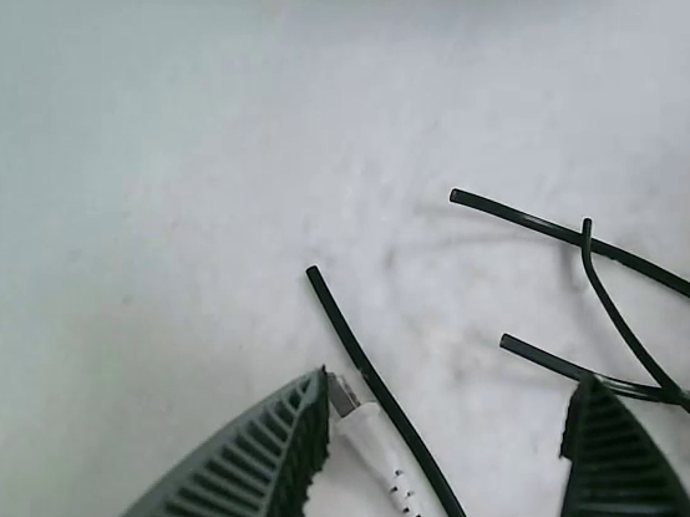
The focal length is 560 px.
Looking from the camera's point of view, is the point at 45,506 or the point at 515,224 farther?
the point at 515,224

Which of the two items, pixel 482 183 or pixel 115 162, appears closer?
pixel 482 183

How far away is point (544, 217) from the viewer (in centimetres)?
23.6

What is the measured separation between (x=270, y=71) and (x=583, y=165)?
16.5 cm

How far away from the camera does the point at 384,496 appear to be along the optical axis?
7.31 inches

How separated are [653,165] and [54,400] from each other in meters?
0.265

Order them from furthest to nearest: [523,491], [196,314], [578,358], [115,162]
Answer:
1. [115,162]
2. [196,314]
3. [578,358]
4. [523,491]

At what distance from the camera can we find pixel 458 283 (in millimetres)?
225

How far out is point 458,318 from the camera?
0.217 metres

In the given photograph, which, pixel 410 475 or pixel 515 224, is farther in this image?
pixel 515 224

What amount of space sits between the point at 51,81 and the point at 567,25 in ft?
0.917

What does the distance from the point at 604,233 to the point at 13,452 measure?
0.243m

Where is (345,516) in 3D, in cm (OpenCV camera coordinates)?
(0.0, 8.5, 18.4)

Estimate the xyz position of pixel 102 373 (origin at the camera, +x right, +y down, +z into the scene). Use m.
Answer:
(-0.094, 0.045, 0.222)

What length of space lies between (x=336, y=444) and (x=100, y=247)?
0.139 m

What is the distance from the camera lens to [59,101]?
30.8cm

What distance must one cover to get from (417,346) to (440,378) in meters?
0.015

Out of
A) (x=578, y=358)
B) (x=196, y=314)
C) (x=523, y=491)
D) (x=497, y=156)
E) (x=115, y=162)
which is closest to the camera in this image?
(x=523, y=491)

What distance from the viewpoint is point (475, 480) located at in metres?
0.185

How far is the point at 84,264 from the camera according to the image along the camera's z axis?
0.820 feet

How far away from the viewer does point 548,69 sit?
0.283 m

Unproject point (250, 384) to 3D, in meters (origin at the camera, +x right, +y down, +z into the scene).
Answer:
(-0.036, 0.048, 0.212)

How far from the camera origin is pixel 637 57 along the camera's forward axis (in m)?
0.280
